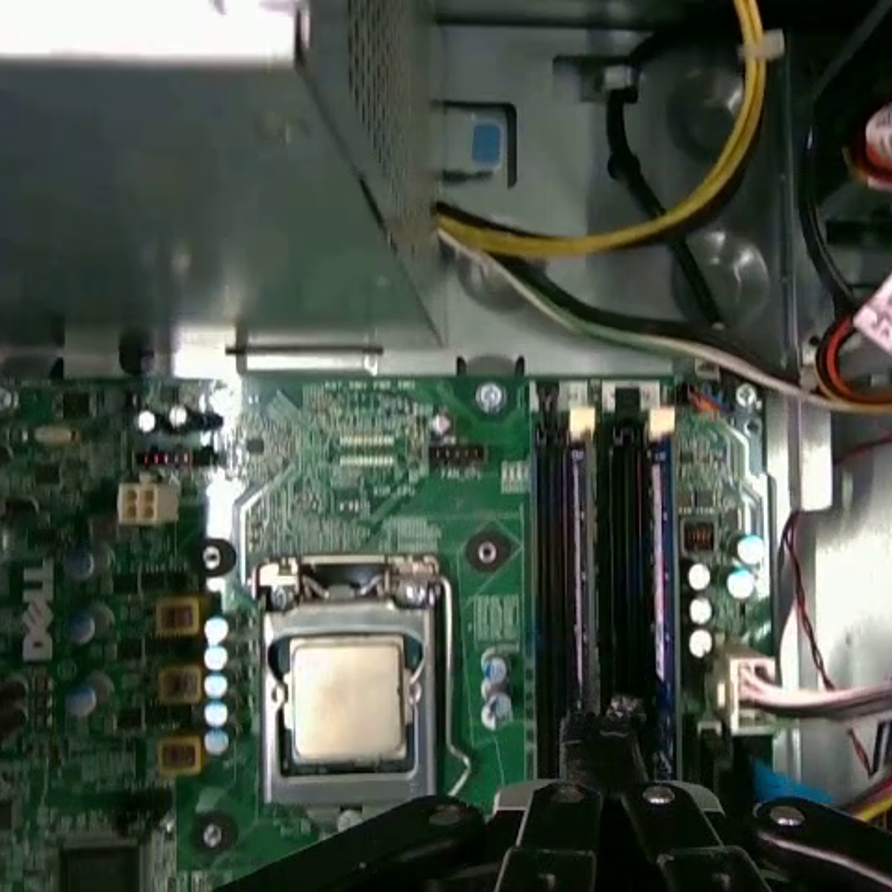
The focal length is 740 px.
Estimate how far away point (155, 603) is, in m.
0.199
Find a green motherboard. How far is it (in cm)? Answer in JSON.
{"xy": [361, 467], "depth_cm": 20.4}
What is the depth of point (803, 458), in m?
0.217
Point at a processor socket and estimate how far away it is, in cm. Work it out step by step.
Location: (348, 697)
Endpoints: (346, 638), (346, 764)
Size in the image = 764 - 638 = 126 px
Actual size ≈ 3.4 cm
Depth = focal length · actual size / size in the image = 740 · 3.4 / 126 = 20.0 cm
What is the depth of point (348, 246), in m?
0.119
